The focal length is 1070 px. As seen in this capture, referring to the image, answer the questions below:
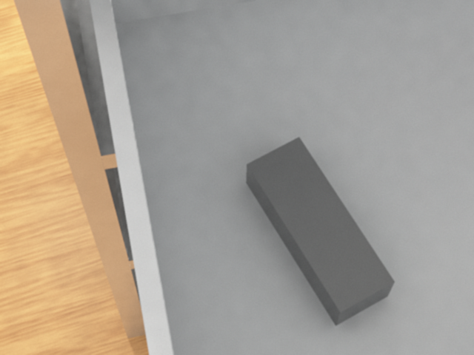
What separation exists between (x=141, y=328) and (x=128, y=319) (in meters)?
0.032

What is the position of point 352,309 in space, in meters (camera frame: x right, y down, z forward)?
(0.051, 0.059, 0.472)

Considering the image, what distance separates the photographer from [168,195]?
509mm

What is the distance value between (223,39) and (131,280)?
0.718 feet

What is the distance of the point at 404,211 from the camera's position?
0.507 m

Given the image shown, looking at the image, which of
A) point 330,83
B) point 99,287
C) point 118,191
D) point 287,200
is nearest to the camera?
point 287,200

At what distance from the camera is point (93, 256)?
853 mm

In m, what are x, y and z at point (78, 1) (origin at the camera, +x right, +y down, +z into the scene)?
(-0.082, -0.092, 0.555)

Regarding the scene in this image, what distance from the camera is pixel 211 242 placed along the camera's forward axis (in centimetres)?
50.0

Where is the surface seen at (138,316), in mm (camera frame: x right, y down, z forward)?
(-72, 101, 778)

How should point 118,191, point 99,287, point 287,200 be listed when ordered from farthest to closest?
1. point 99,287
2. point 118,191
3. point 287,200

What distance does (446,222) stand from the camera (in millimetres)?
505

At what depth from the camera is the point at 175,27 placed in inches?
21.50

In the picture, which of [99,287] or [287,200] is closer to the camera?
[287,200]

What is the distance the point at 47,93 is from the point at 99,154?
0.232 ft

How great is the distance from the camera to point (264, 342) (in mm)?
481

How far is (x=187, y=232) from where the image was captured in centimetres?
50.2

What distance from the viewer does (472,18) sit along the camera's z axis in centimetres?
55.0

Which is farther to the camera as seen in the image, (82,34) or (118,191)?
(118,191)

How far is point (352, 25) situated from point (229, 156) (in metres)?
0.097

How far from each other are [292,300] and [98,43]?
154 mm

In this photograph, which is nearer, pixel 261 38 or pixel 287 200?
pixel 287 200

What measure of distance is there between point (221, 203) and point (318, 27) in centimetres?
10.9
